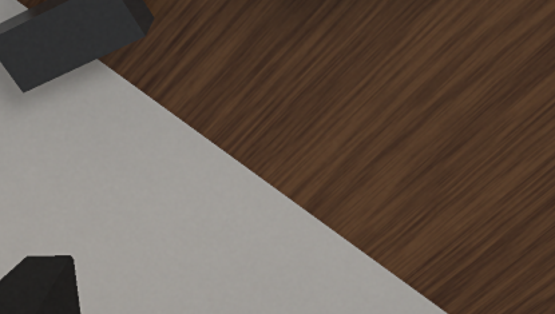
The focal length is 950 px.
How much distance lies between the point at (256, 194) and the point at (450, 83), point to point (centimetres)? 9.4 centimetres.
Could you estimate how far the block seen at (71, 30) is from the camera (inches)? 13.6 inches.
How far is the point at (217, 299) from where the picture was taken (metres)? 0.431 metres.
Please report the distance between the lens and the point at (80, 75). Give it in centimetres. 37.4 centimetres.
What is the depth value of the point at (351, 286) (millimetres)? 420 millimetres.
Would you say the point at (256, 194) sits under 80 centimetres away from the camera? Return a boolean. True
